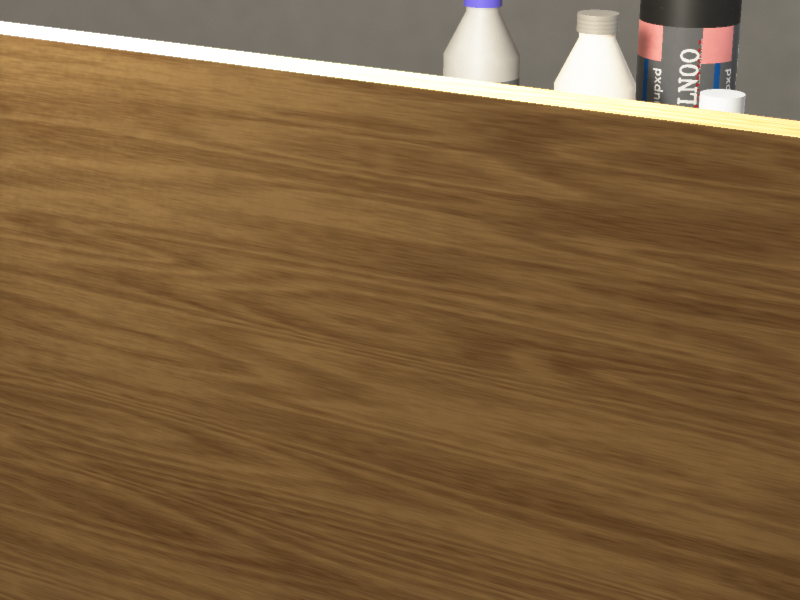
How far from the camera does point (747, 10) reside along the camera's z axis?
14.158 feet

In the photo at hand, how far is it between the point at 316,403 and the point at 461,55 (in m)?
0.76

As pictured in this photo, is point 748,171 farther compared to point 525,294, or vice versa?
point 525,294

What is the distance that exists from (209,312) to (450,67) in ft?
2.44

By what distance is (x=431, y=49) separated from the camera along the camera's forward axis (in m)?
4.43

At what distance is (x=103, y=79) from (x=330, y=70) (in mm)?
90

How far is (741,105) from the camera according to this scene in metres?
1.11

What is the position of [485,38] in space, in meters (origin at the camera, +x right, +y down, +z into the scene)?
(0.066, -0.200, 1.291)

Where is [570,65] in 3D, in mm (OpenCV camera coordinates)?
(122, -167, 1201)

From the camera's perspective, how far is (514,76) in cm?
130.6

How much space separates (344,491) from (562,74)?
679mm

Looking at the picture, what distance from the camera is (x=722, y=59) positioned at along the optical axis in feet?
4.13

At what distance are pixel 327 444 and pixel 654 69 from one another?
2.480ft

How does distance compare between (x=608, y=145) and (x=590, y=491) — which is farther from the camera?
(x=590, y=491)

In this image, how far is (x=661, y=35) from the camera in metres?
1.26

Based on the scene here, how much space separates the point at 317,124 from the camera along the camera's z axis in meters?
0.55

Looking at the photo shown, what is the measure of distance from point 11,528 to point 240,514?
0.12 metres

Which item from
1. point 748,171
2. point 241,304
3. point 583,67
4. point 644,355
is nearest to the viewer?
point 748,171

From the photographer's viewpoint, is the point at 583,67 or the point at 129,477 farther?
the point at 583,67

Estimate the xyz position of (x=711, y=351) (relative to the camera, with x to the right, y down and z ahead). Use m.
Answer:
(0.092, 0.015, 0.495)

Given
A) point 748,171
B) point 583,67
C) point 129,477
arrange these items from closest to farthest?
point 748,171, point 129,477, point 583,67

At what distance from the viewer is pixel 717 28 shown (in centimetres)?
124.9

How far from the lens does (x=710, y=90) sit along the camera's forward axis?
1131mm
